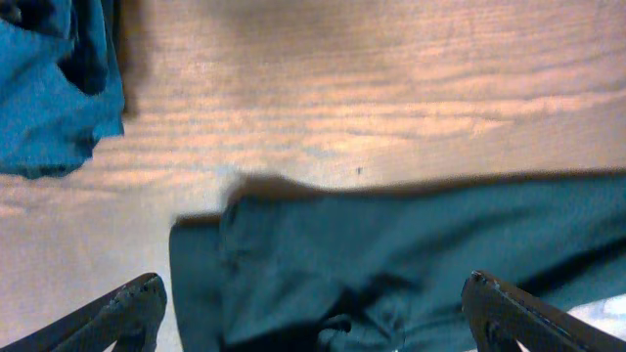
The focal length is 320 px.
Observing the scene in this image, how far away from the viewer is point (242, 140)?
285 mm

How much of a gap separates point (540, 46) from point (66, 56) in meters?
0.391

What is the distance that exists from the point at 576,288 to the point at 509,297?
1.118 ft

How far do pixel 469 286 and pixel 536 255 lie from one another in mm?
289

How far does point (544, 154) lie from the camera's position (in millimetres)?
317

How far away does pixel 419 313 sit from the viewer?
0.309 m

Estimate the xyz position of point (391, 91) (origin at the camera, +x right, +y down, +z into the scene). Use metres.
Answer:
(0.071, -0.079, 0.297)

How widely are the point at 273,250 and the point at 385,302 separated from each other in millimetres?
120

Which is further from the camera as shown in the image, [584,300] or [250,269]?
[584,300]

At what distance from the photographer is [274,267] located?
0.283 metres

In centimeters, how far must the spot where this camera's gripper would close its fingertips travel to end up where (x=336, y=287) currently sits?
21.4

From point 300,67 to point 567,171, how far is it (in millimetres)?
289

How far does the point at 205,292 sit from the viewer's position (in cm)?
28.6

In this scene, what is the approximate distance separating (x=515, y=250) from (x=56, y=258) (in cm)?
42.7

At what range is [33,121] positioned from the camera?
17.1 centimetres

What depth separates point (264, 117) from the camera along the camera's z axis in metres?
0.285

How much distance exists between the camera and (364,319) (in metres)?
0.301

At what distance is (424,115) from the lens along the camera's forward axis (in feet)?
0.989

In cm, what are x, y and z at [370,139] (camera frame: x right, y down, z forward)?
(5.1, -3.5, 29.7)

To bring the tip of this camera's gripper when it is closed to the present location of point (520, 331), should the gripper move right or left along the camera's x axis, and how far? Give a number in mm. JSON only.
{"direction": "right", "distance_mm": 48}

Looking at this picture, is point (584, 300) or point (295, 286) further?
point (584, 300)

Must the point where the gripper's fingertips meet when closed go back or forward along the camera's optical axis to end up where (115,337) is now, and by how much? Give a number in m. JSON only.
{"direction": "back", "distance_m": 0.022}

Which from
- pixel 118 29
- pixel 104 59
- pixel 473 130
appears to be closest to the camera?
pixel 104 59

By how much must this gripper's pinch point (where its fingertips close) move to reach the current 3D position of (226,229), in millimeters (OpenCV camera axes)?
(-78, 13, 184)

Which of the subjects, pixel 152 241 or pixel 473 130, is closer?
pixel 152 241

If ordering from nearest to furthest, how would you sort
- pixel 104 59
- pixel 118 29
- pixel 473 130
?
1. pixel 104 59
2. pixel 118 29
3. pixel 473 130

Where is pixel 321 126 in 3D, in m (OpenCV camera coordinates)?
(0.005, -0.046, 0.291)
